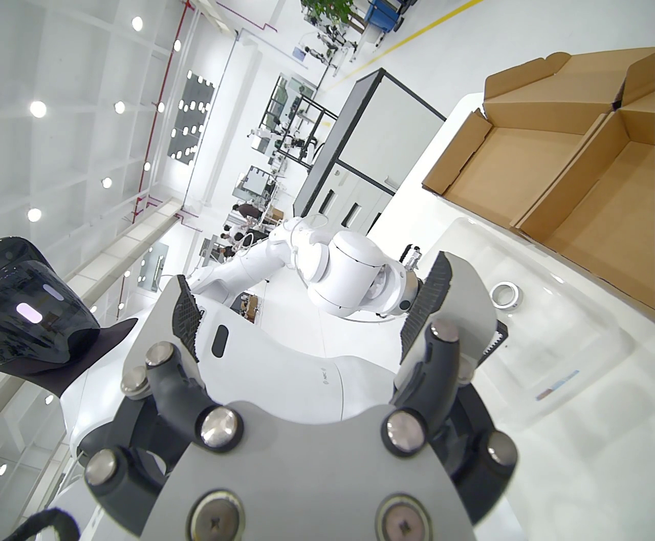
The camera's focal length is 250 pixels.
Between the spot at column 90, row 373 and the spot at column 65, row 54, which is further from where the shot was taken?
spot at column 65, row 54
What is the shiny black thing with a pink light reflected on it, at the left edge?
The robot's head
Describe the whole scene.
A gripper with two fingers is held over a white table in a bright, white indoor workspace, with a white humanoid robot's body, arm and dark head in view. On the table are an open cardboard box, a translucent plastic tray and a small white ring. Cabinets, shelving and other equipment stand in the background under a ceiling with many lights.
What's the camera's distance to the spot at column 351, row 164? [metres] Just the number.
1.00
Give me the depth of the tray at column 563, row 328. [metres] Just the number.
0.32
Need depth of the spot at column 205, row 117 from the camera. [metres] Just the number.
5.19
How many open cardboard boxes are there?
One
